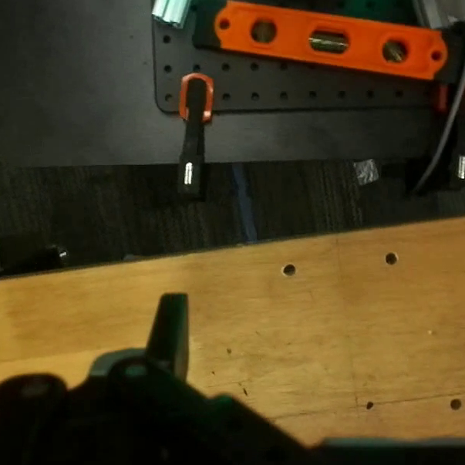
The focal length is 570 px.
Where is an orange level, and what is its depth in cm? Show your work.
Location: (322, 38)
Endpoints: (197, 21), (456, 58)
Size in pixels = sqrt((456 - 197)**2 + (58 - 21)**2) = 262 px
Physical size ~ 21.8 cm
Depth = focal length * physical size / size in pixels = 570 * 21.8 / 262 = 47.4 cm
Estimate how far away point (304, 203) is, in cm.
123.5
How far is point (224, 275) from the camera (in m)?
0.450
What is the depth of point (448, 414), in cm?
45.8
